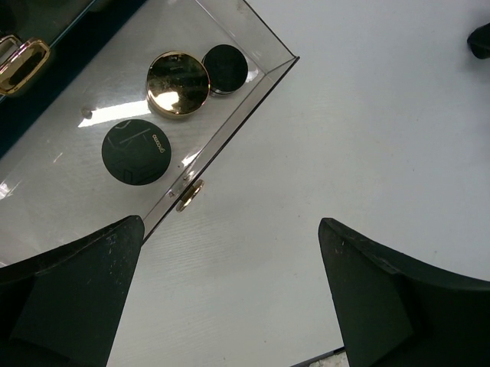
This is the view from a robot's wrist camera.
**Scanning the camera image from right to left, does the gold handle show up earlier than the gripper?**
no

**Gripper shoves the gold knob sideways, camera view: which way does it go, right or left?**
left

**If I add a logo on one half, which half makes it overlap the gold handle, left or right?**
left

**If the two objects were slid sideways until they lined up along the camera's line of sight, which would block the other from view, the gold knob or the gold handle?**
the gold handle

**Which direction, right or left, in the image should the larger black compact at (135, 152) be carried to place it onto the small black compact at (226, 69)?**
right

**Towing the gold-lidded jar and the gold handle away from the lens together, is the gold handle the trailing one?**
yes

